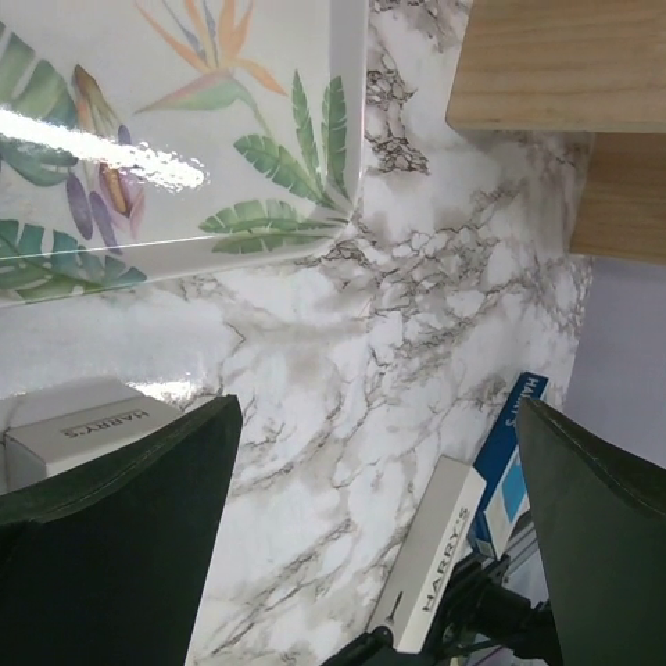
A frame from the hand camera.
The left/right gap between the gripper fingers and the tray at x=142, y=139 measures 3.6 in to the left.
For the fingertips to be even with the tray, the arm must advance 4.2 in.
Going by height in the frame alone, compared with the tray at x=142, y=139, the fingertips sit lower.
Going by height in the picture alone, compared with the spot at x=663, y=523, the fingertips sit higher.
